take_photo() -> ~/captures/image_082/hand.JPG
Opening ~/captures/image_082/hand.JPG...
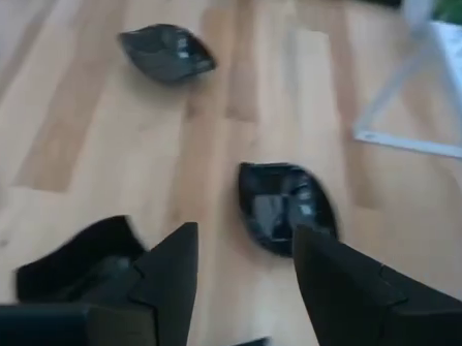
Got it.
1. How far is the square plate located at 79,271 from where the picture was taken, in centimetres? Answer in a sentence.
The picture puts the square plate located at 79,271 at a depth of 24.5 centimetres.
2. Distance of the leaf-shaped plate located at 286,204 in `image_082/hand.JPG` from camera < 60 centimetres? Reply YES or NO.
YES.
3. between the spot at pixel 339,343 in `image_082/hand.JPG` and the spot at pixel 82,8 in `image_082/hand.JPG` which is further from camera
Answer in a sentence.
Out of the spot at pixel 339,343 in `image_082/hand.JPG` and the spot at pixel 82,8 in `image_082/hand.JPG`, the one further from the camera is the spot at pixel 82,8 in `image_082/hand.JPG`.
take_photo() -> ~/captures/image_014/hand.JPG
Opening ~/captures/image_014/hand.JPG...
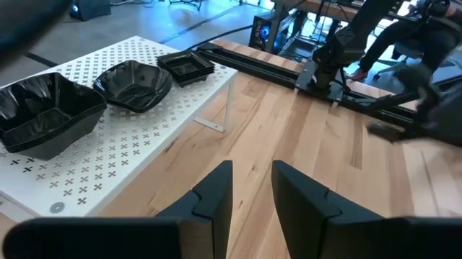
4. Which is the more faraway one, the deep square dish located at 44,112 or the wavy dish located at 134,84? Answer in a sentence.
Between the deep square dish located at 44,112 and the wavy dish located at 134,84, the greater distance from the camera belongs to the wavy dish.
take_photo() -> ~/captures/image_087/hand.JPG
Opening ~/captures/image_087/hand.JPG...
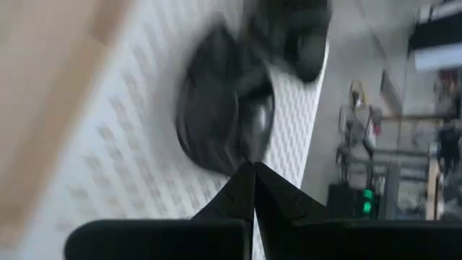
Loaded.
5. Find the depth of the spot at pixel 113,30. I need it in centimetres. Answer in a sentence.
The range from the camera to the spot at pixel 113,30 is 25.3 centimetres.
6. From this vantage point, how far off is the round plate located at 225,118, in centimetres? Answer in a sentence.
From the look of it, the round plate located at 225,118 is 15.2 centimetres from the camera.
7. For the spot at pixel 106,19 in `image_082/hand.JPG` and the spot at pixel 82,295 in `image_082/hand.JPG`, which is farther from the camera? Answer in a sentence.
Between the spot at pixel 106,19 in `image_082/hand.JPG` and the spot at pixel 82,295 in `image_082/hand.JPG`, the one lying at greater depth is the spot at pixel 106,19 in `image_082/hand.JPG`.
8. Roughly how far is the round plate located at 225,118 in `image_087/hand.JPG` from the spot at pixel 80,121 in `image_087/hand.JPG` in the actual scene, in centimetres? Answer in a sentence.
Between the round plate located at 225,118 in `image_087/hand.JPG` and the spot at pixel 80,121 in `image_087/hand.JPG`, the distance is 8.0 centimetres.
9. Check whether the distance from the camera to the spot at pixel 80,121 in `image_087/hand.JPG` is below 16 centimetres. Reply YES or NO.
YES.
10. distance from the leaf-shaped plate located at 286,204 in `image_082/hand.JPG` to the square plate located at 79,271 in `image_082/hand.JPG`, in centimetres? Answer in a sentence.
From the leaf-shaped plate located at 286,204 in `image_082/hand.JPG` to the square plate located at 79,271 in `image_082/hand.JPG` it is 17.6 centimetres.
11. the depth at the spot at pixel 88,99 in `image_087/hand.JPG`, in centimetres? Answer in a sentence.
The spot at pixel 88,99 in `image_087/hand.JPG` is at a depth of 12.1 centimetres.
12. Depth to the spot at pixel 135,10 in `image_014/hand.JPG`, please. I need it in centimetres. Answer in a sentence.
The picture puts the spot at pixel 135,10 in `image_014/hand.JPG` at a depth of 329.5 centimetres.
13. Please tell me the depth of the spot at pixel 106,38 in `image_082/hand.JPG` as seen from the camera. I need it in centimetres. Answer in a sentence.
The spot at pixel 106,38 in `image_082/hand.JPG` sits 38.8 centimetres from the camera.
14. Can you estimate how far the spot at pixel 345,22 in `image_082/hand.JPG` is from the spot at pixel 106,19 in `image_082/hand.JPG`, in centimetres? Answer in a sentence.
The Euclidean distance from the spot at pixel 106,19 in `image_082/hand.JPG` to the spot at pixel 345,22 in `image_082/hand.JPG` measures 33.6 centimetres.
